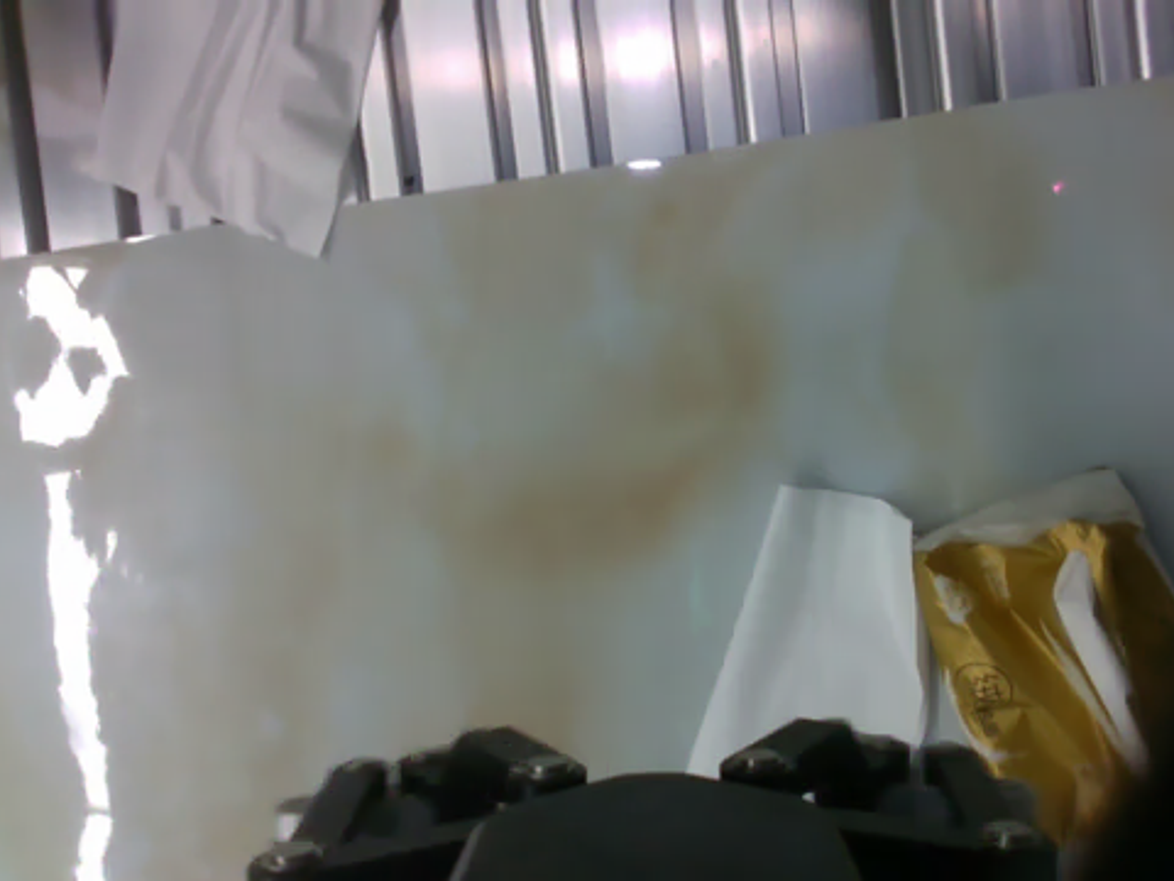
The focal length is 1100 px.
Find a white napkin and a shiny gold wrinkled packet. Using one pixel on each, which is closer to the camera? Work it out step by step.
White napkin: pixel (238, 72), depth ≈ 44.7 cm
Shiny gold wrinkled packet: pixel (1065, 657), depth ≈ 39.4 cm
Depths: 39.4 < 44.7
Closer: shiny gold wrinkled packet
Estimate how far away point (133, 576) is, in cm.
46.2
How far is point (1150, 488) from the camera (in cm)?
44.3
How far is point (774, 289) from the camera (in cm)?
44.7
